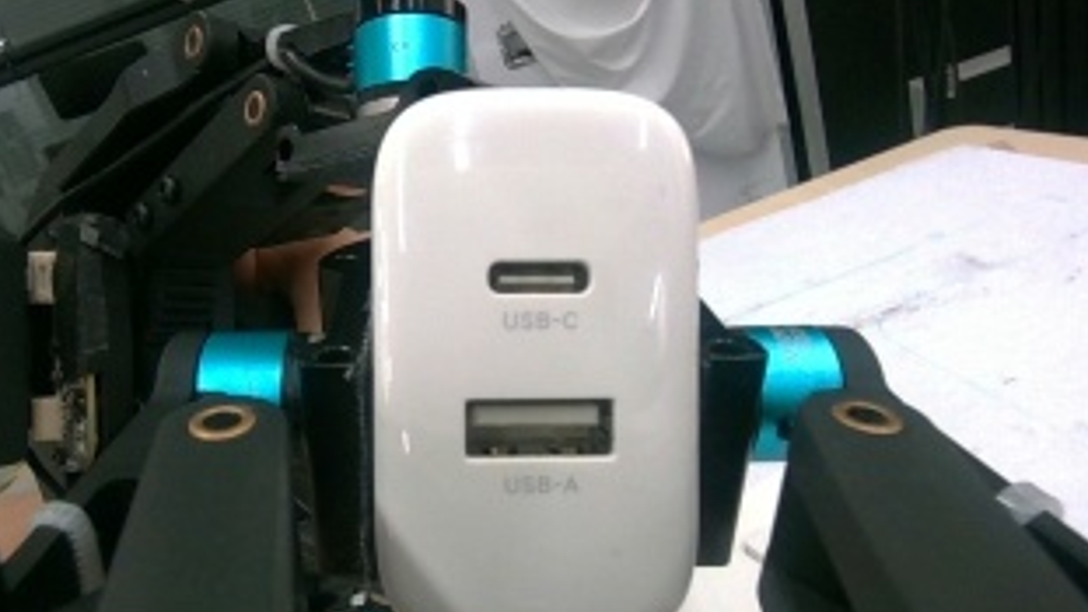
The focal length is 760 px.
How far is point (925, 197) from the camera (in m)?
0.512
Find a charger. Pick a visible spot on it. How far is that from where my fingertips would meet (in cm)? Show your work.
Where the fingertips would meet: pixel (500, 385), depth ≈ 11.2 cm
Charger: pixel (537, 358), depth ≈ 8.0 cm
Forward = object depth - fingertip depth = 8.0 - 11.2 = -3.2 cm
Right of the fingertips ≈ 0.1 cm
Down from the fingertips ≈ -0.5 cm
Straight-line distance = √(forward² + right² + down²) = √((-3.2)² + 0.1² + (-0.5)²) = 3.2 cm
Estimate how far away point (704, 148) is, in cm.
182.2
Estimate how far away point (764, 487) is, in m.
0.277
